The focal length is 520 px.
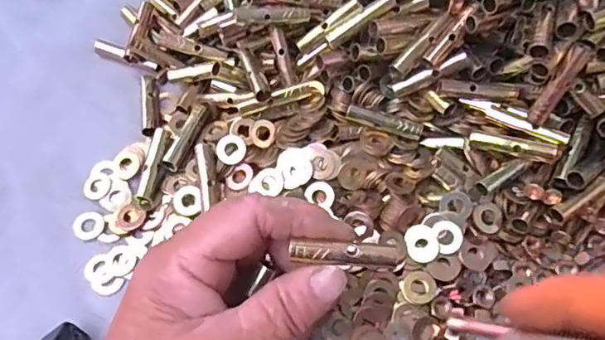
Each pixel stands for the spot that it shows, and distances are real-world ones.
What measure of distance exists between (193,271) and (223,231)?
18 mm

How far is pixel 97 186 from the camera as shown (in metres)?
0.301

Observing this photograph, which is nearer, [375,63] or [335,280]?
[335,280]

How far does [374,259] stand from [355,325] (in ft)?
0.245

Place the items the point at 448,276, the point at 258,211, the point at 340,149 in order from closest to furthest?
the point at 258,211 → the point at 448,276 → the point at 340,149

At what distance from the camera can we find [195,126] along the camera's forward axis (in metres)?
0.308

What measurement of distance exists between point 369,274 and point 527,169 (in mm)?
102

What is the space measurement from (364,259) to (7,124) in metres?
0.233

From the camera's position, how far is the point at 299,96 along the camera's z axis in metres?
0.300

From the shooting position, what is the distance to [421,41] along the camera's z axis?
11.26 inches

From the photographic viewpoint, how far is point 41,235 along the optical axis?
283 millimetres

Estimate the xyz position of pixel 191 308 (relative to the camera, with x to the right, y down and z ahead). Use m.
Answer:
(-0.041, 0.052, 0.195)

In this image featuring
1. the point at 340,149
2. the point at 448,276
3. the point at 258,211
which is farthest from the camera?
the point at 340,149

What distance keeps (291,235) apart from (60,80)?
20.8 cm

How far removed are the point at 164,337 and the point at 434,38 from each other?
0.205 m

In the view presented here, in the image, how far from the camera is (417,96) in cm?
29.9

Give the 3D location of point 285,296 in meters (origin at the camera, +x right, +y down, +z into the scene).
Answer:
(-0.007, 0.049, 0.201)

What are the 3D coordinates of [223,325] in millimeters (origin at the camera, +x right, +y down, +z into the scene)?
(-29, 57, 192)

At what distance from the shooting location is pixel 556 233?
0.279 metres

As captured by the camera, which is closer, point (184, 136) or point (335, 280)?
point (335, 280)

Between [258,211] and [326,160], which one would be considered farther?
[326,160]

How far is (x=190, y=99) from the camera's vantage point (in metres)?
0.324

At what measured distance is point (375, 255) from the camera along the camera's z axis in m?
0.206
